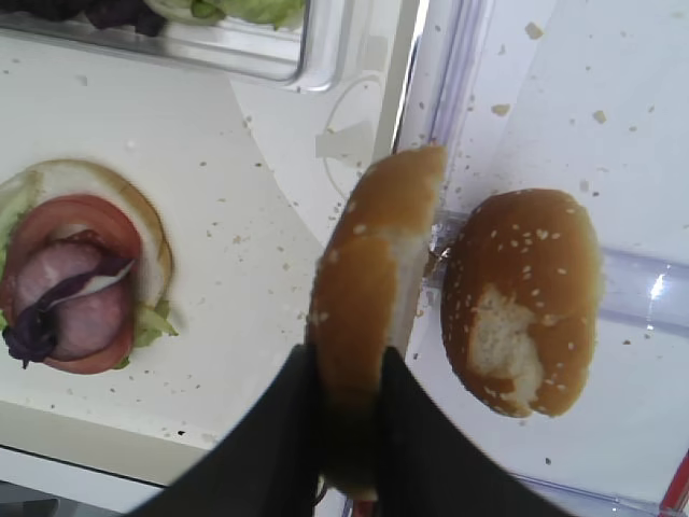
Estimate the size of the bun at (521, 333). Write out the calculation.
True span ~ 8.1 cm
Edges: (521, 191), (521, 416)
Span in the image = 416 - 191 = 225 px
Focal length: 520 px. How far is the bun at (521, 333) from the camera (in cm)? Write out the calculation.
Distance = focal length * true span / span in the image = 520 * 8.1 / 225 = 18.7 cm
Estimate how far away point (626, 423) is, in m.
0.272
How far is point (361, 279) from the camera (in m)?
0.097
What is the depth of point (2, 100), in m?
0.258
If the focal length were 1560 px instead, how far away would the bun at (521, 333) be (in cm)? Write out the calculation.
Distance = focal length * true span / span in the image = 1560 * 8.1 / 225 = 56.2 cm
